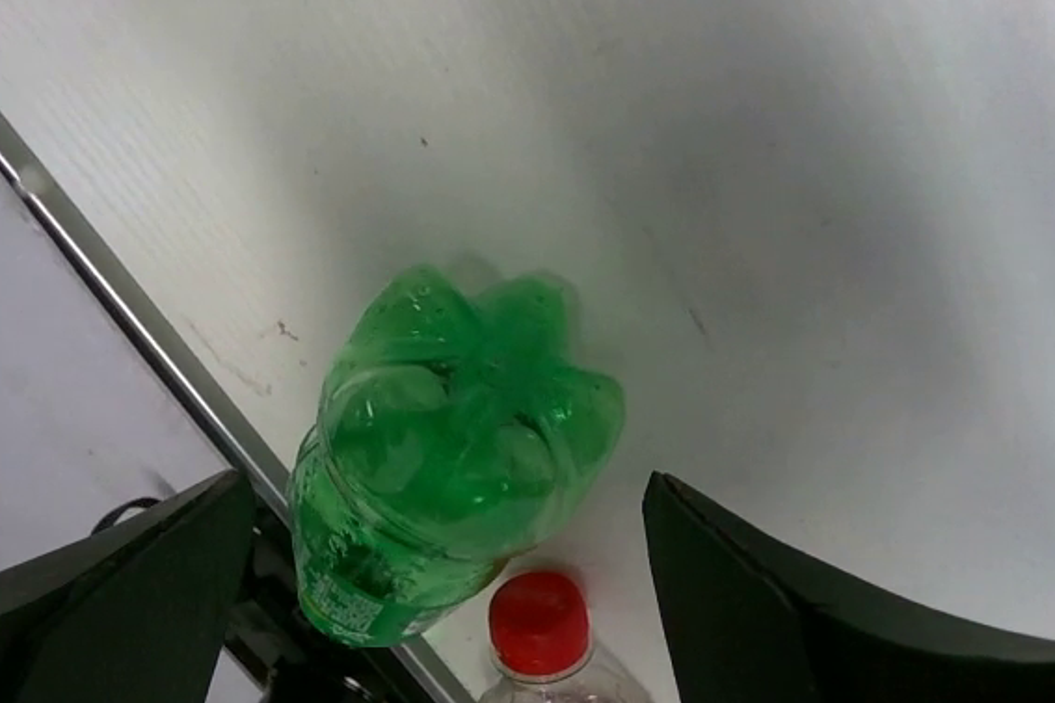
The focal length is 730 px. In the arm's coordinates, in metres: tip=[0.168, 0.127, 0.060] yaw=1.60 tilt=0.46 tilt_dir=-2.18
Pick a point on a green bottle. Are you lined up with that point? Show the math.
Green bottle: pixel (460, 439)
Where the gripper would land: (447, 486)
Gap right in the image ≈ 0.004 m
Gap up in the image ≈ 0.017 m
Image right, in the arm's axes = (cos(yaw), sin(yaw)) = (cos(1.60), sin(1.60)) = (-0.029, 1.000)
Image up, in the arm's axes = (-sin(yaw), cos(yaw)) = (-1.000, -0.029)
Move = gap right * image right + gap up * image up = 0.004 * (-0.029, 1.000) + 0.017 * (-1.000, -0.029) = (-0.017, 0.004) m
New position = tip + move = (0.168, 0.127) + (-0.017, 0.004) = (0.151, 0.131) m
Distance to move = sqrt((-0.017)^2 + 0.004^2) = 0.017 m
Lined up (within 0.02 m)? 0.017 < 0.02, so yes
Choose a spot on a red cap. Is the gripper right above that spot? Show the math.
Red cap: pixel (538, 609)
Where the gripper would land: (447, 486)
Gap right in the image ≈ 0.012 m
Gap up in the image ≈ -0.076 m
Image right, in the arm's axes = (cos(yaw), sin(yaw)) = (cos(1.60), sin(1.60)) = (-0.029, 1.000)
Image up, in the arm's axes = (-sin(yaw), cos(yaw)) = (-1.000, -0.029)
Move = gap right * image right + gap up * image up = 0.012 * (-0.029, 1.000) + (-0.076) * (-1.000, -0.029) = (0.076, 0.014) m
New position = tip + move = (0.168, 0.127) + (0.076, 0.014) = (0.244, 0.141) m
Distance to move = sqrt(0.076^2 + 0.014^2) = 0.077 m
Lined up (within 0.02 m)? 0.077 >= 0.02, so no
